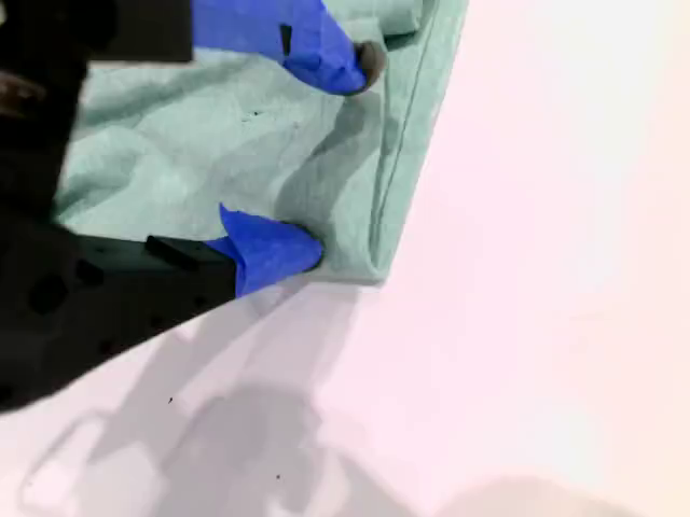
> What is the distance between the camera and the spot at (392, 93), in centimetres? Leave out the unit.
16.5
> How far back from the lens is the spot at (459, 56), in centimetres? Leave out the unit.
17.9
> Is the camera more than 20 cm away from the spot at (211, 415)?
no
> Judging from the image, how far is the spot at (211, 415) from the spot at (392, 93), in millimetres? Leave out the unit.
136
